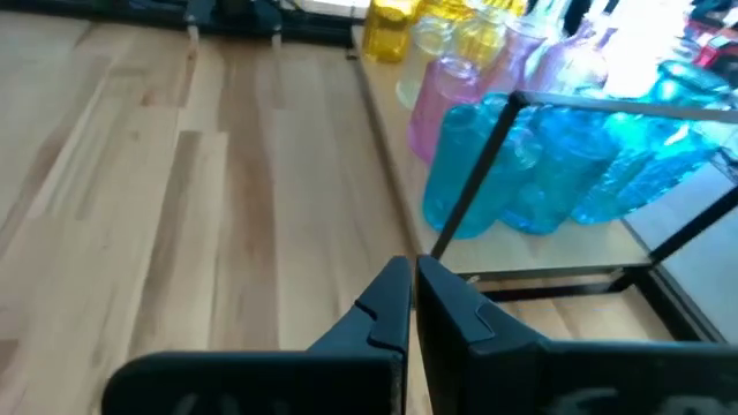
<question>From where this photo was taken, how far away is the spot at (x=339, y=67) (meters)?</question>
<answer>0.522 m</answer>
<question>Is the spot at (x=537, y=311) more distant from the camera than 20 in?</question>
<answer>no</answer>
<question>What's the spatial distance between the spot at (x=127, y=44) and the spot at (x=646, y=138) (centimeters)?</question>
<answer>55.1 cm</answer>
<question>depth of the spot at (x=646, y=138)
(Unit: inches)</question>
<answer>9.7 in</answer>
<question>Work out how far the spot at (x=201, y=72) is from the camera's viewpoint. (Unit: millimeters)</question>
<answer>445 mm</answer>
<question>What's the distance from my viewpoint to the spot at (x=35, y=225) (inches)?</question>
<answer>10.5 in</answer>
